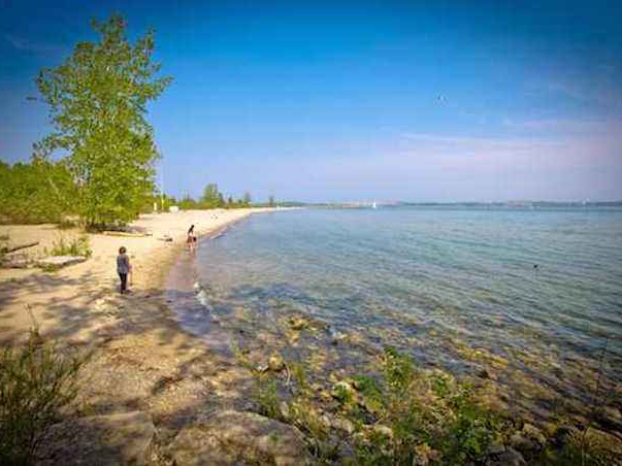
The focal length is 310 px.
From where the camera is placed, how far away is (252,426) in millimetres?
4404

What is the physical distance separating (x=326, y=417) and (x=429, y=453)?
6.03ft

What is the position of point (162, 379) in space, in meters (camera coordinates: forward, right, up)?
(6.49, -3.13, -3.11)

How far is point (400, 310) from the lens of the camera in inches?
518

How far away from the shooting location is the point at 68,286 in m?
12.2

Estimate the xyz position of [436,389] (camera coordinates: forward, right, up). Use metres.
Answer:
(7.04, 2.90, -3.60)

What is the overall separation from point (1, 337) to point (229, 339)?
17.5 ft

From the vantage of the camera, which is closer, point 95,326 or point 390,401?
point 390,401

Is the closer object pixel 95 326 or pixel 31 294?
pixel 95 326

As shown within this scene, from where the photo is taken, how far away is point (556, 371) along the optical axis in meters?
8.49

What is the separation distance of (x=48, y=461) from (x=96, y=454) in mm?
422

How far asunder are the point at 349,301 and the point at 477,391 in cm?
743

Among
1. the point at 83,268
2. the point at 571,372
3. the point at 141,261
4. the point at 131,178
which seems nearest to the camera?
the point at 571,372

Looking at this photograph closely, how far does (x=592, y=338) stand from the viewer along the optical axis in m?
10.7

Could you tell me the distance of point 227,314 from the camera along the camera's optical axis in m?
12.0

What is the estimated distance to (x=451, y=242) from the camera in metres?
37.6

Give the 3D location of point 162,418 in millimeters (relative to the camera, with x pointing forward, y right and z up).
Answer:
(5163, -2486, -3112)

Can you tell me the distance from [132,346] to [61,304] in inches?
159

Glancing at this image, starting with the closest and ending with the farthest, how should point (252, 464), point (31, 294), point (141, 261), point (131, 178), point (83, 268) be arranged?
1. point (252, 464)
2. point (31, 294)
3. point (83, 268)
4. point (141, 261)
5. point (131, 178)

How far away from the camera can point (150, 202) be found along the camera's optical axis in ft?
102

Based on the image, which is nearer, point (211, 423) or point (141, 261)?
point (211, 423)

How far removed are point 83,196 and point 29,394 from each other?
2947 cm

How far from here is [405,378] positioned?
4.71 metres
